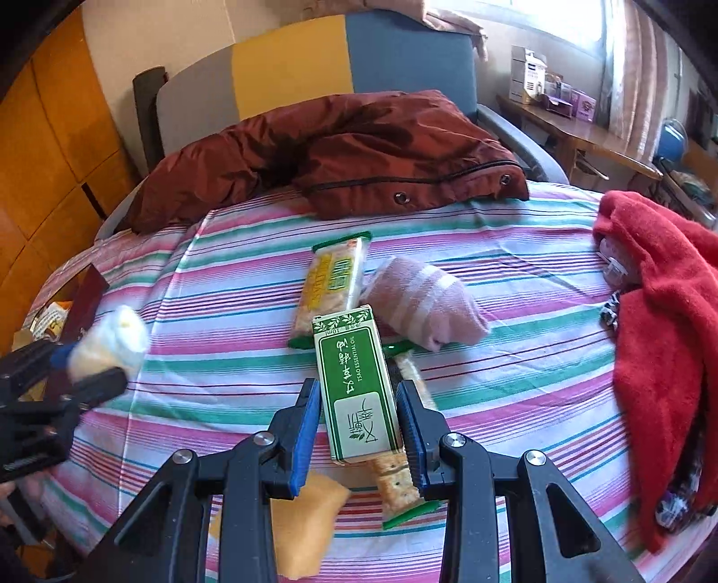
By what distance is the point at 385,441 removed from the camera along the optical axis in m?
0.10

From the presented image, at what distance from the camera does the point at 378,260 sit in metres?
0.27

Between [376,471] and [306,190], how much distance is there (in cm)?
30.6

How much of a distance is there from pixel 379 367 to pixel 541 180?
18.38 inches

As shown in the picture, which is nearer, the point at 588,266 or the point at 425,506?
the point at 425,506

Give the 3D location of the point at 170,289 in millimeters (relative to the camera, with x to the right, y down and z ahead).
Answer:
(-226, -19, 272)

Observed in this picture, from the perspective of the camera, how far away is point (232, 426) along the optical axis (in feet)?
0.58

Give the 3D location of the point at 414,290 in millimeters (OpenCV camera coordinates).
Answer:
(38, -10, 185)

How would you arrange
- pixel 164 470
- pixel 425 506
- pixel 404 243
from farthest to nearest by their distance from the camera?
1. pixel 404 243
2. pixel 425 506
3. pixel 164 470

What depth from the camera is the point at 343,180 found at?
0.31 metres

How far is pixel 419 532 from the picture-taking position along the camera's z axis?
122 millimetres

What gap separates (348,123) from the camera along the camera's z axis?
30.6 centimetres

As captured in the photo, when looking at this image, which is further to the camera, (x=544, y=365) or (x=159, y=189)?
(x=159, y=189)

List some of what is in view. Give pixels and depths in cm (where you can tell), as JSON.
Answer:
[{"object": "pink sock roll", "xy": [426, 309], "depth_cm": 17.9}, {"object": "red garment", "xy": [663, 340]}, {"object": "yellow cracker packet", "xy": [332, 287]}, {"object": "yellow sponge", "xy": [305, 520], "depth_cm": 10.9}, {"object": "brown jacket", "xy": [359, 152], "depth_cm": 29.7}]

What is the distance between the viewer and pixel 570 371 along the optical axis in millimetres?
175

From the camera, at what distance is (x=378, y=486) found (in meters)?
0.13

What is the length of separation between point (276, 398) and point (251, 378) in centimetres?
2.9

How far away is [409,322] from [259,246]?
8.07 inches
